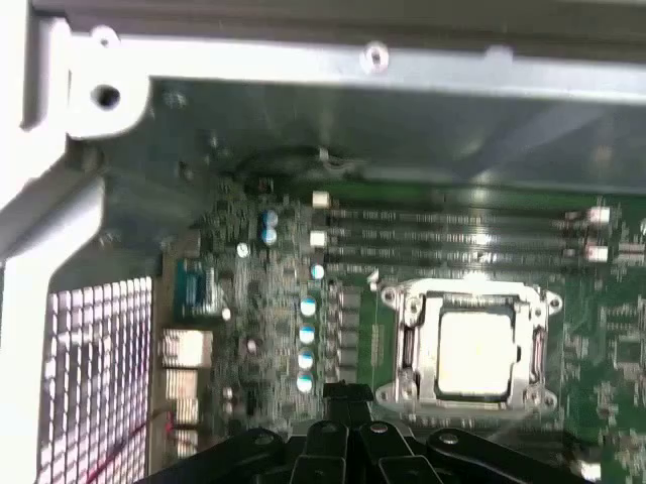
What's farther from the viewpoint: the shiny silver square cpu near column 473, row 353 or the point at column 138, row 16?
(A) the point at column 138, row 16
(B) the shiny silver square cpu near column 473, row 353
(B)
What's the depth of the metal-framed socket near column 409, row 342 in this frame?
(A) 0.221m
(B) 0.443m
(A)
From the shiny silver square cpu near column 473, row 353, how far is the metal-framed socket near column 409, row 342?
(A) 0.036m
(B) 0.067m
(A)
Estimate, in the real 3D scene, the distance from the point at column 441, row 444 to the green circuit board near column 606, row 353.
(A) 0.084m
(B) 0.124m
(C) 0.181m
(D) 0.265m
(C)
